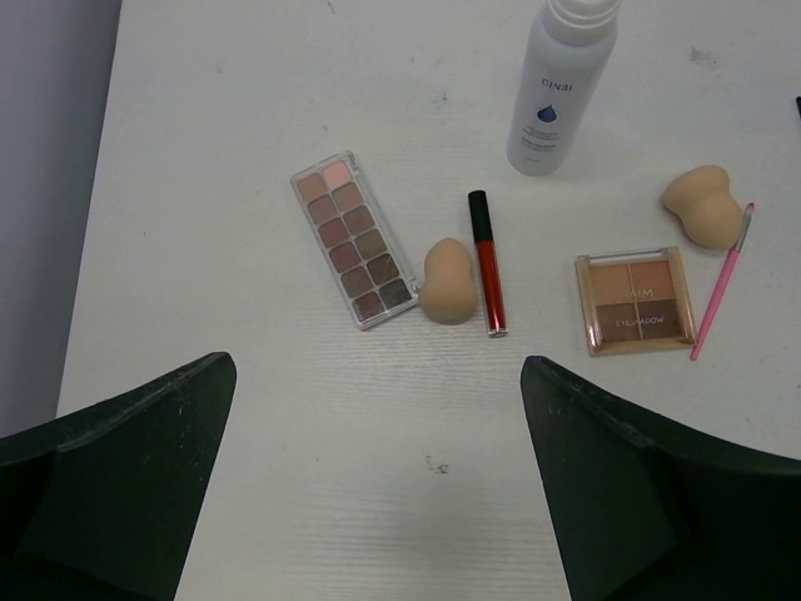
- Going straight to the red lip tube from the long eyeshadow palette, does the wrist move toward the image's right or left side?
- right
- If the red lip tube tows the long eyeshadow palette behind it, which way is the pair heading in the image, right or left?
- right
